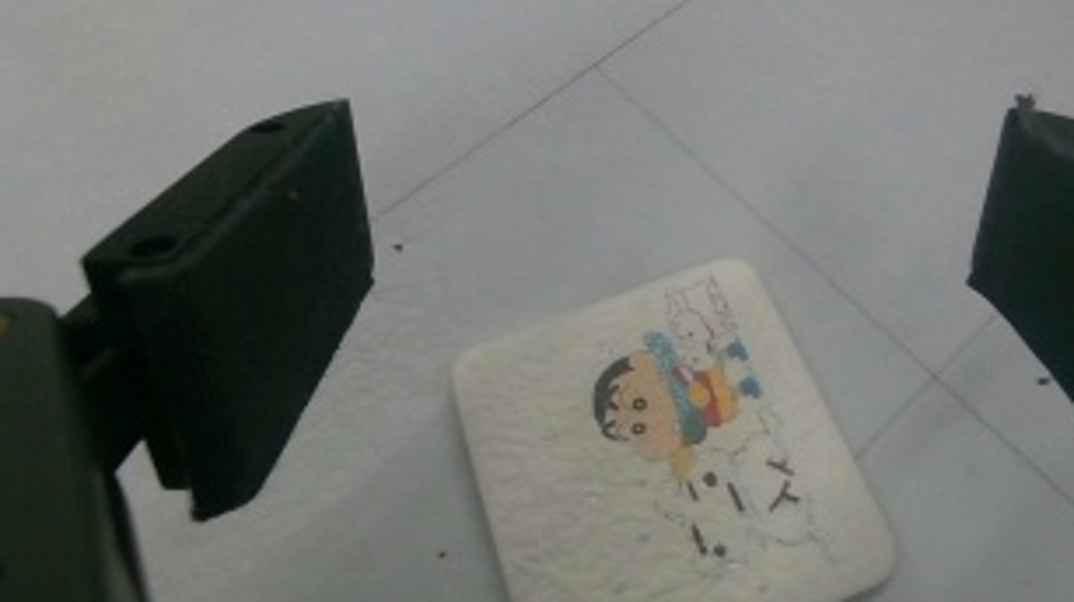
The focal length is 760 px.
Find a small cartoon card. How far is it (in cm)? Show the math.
Pixel: (687, 523)
Endpoints: (494, 537), (826, 415)
Apparent span = sqrt((826 - 494)^2 + (537 - 415)^2) = 354 px
Physical span: about 5.8 cm
Depth = focal length * physical span / apparent span = 760 * 5.8 / 354 = 12.5 cm
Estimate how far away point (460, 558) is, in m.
0.124
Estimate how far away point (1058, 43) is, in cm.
16.7
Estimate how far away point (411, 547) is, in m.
0.125
